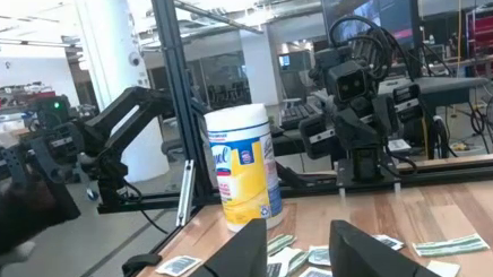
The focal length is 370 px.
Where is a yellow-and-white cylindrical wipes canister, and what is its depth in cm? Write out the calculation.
Location: (239, 131)
Opposite edges: (217, 174), (275, 162)
Size in pixels = sqrt((275 - 217)**2 + (174 - 162)**2) = 59 px
Physical size ~ 9.6 cm
Depth = focal length * physical size / size in pixels = 370 * 9.6 / 59 = 60.2 cm
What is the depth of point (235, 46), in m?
5.17
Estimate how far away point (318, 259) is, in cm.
48.7
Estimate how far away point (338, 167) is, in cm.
75.1
